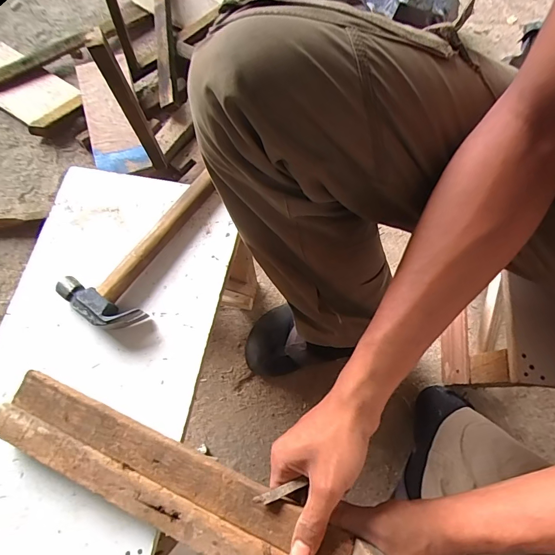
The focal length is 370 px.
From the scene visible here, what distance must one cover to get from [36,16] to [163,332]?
0.96m

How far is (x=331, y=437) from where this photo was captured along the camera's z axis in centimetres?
29.4

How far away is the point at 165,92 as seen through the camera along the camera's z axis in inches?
29.57

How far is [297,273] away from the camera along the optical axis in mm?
436

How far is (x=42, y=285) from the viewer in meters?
0.42

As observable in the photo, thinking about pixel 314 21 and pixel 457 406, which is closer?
pixel 314 21

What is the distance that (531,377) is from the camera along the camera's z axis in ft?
1.39

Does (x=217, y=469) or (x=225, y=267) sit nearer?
(x=217, y=469)

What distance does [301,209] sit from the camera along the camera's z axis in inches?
13.48

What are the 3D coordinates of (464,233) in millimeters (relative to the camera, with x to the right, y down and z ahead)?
(139, -33, 278)

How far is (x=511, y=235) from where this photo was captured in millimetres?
282

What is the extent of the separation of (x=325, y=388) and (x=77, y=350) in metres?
0.39

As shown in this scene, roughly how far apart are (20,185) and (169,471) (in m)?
0.70

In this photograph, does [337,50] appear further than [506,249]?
No

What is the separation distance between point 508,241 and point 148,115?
0.76m

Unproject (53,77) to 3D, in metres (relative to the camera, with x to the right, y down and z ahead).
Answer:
(-0.492, -0.439, 0.823)

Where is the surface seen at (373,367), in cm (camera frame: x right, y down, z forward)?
(7.7, 7.2, 29.8)

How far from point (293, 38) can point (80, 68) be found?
28.40 inches

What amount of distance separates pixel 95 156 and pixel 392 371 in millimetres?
688

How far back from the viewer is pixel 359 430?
0.29 m

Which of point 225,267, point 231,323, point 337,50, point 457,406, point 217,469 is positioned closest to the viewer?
point 337,50

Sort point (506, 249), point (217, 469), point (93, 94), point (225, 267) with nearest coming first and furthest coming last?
point (506, 249) → point (217, 469) → point (225, 267) → point (93, 94)

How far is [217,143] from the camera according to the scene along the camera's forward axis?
292 millimetres
